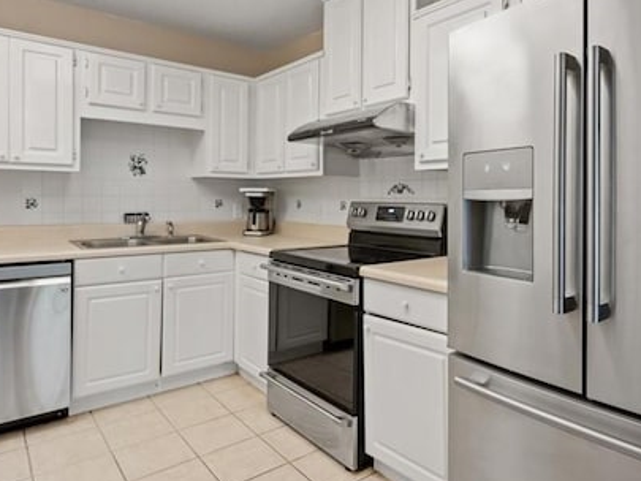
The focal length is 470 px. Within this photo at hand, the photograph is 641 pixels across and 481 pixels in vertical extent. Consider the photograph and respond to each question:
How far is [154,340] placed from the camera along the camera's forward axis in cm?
291

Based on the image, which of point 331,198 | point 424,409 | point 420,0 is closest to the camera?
point 424,409

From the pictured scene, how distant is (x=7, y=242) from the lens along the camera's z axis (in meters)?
2.96

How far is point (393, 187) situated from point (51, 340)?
203cm

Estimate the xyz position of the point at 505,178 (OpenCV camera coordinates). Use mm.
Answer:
(517, -175, 1249)

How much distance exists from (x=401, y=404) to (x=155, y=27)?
3.12 metres

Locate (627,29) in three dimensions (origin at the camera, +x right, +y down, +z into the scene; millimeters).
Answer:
(695, -478, 968)

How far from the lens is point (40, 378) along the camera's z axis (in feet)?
8.43

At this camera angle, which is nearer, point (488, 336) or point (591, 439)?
point (591, 439)

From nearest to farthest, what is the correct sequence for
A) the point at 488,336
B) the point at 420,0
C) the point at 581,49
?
the point at 581,49, the point at 488,336, the point at 420,0

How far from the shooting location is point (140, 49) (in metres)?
3.38

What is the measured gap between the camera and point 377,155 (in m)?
2.95

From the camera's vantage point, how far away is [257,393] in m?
2.97

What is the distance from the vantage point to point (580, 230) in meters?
1.07

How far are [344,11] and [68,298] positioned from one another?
2.20 metres

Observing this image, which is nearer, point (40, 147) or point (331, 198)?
point (40, 147)

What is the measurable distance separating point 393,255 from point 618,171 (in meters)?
1.47

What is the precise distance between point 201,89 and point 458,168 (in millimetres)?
2525

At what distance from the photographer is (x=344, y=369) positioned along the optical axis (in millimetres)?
2125

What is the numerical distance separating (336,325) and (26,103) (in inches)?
87.3

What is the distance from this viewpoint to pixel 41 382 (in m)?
2.58

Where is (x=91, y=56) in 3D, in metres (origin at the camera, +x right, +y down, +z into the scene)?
(-1.42, -1.15, 2.94)

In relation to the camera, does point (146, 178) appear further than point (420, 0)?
Yes
